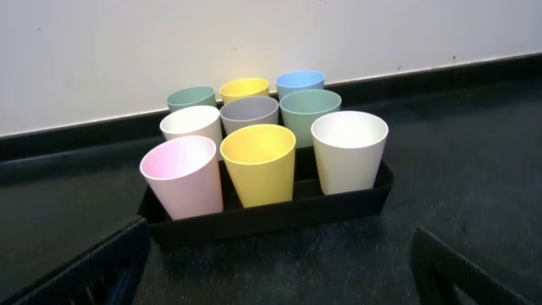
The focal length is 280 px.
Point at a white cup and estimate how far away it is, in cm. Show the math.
Location: (349, 131)
Edge pixels: (347, 111), (358, 190)
Size in the image = √((358 - 347)² + (190 - 111)²) = 80 px
Real size ≈ 8.5 cm
Distance from the camera = focal length · real size / size in the image = 280 · 8.5 / 80 = 29.8 cm
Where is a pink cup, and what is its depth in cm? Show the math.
Location: (179, 164)
Edge pixels: (174, 139), (188, 217)
Size in the image = √((188 - 174)² + (217 - 139)²) = 79 px
Real size ≈ 8.4 cm
Distance from the camera = focal length · real size / size in the image = 280 · 8.4 / 79 = 29.8 cm
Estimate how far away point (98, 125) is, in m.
0.497
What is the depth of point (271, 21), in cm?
44.7
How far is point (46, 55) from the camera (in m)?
0.448
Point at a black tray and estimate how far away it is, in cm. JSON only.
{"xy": [313, 208], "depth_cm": 27.3}
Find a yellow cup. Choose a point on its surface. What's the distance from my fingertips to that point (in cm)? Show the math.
Where the fingertips would meet: pixel (265, 254), depth ≈ 9.6 cm
Yellow cup: pixel (258, 146), depth ≈ 30.2 cm
Forward = object depth - fingertip depth = 30.2 - 9.6 = 20.6 cm
Right of the fingertips ≈ -0.7 cm
Down from the fingertips ≈ -4.3 cm
Total distance = √(forward² + right² + down²) = √(20.6² + (-0.7)² + (-4.3)²) = 21.1 cm
